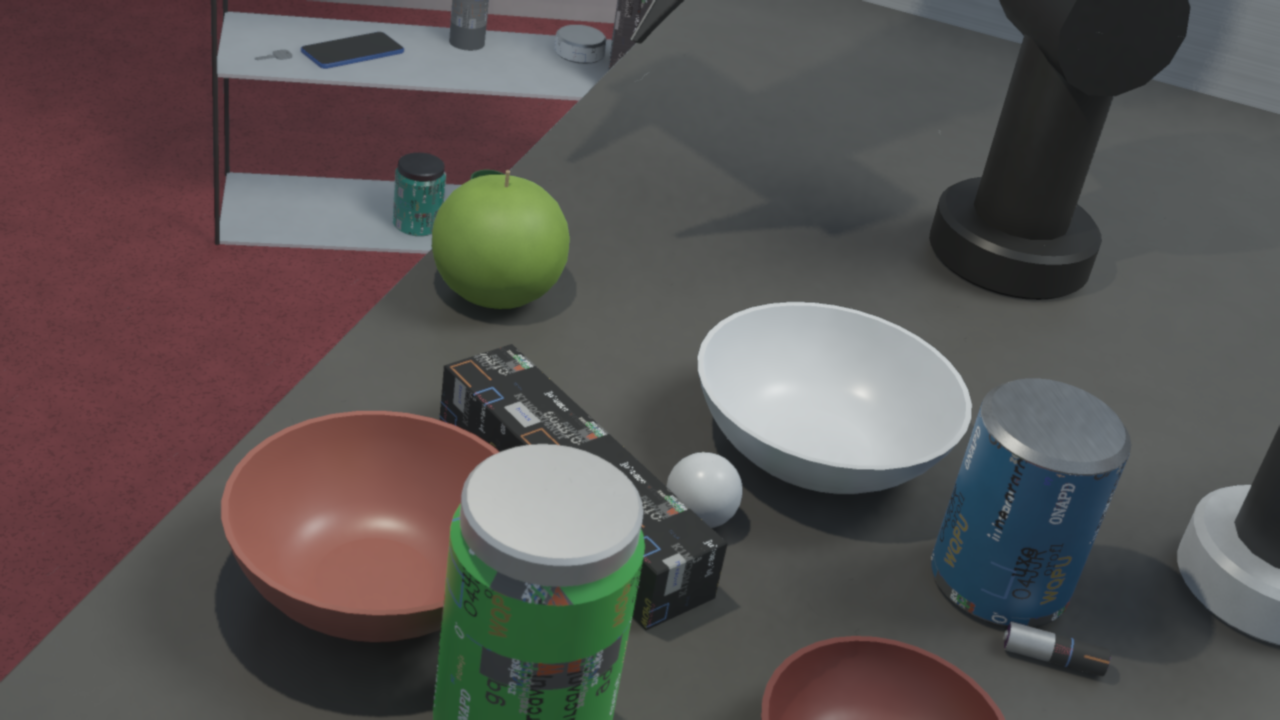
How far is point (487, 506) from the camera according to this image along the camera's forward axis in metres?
0.629

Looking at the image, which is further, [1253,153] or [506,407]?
[1253,153]

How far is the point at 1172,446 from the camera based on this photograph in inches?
38.09

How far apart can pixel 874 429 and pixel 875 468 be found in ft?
0.340

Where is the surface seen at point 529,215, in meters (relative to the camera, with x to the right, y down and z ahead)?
(-0.065, -0.085, 0.944)

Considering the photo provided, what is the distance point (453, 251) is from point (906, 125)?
1.576 feet

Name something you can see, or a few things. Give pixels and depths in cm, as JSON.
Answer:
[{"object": "bowl", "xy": [831, 396], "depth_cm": 94.8}]

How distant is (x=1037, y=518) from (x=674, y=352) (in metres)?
0.278

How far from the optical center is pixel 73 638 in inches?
28.50

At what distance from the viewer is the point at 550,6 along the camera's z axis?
355.3 centimetres

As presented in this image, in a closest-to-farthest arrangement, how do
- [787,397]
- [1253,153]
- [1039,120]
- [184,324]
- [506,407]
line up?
[506,407] < [787,397] < [1039,120] < [1253,153] < [184,324]

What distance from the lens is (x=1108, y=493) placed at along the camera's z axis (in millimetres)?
773

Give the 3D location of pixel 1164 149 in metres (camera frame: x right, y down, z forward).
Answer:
(0.429, -0.172, 1.309)

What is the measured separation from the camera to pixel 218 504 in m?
0.809

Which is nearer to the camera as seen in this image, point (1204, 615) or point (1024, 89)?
point (1204, 615)

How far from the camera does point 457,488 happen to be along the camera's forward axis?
80.5 centimetres

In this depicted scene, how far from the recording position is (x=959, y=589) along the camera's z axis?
2.671 ft

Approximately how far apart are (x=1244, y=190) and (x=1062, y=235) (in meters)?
0.265
